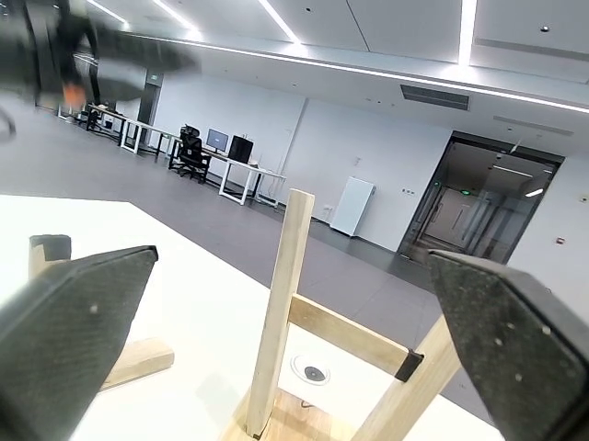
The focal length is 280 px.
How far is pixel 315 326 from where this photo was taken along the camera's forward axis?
242 mm

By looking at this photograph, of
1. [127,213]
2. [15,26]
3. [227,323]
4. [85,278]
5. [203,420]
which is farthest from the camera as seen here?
[127,213]

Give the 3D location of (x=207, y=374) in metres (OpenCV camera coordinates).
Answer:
(-0.096, 0.155, 0.314)

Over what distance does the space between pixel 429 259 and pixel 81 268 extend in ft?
0.309

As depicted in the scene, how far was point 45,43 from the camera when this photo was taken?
6.77 inches

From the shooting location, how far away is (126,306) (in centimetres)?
7.6

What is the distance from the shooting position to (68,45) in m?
0.179

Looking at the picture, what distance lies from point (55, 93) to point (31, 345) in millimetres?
213

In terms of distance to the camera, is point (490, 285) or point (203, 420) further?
point (203, 420)

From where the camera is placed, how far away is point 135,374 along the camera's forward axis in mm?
277

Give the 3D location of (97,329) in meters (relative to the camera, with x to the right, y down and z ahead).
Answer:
(-0.045, 0.021, 0.064)

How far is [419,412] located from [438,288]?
0.185 metres

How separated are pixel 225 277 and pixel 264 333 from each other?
1.108 ft

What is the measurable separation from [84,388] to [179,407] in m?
0.249

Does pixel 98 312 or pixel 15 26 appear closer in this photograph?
pixel 98 312

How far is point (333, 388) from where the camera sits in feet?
1.193

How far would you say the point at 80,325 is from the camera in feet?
0.193

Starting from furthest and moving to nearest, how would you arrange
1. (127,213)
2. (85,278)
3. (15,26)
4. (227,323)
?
(127,213) > (227,323) > (15,26) > (85,278)

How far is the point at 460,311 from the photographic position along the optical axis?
7.5 cm

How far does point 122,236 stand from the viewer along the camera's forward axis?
1.913 feet

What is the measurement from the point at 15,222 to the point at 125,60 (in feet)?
1.568

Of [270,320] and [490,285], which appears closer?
[490,285]

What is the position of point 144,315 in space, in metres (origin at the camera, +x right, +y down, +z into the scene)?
(-0.198, 0.106, 0.373)
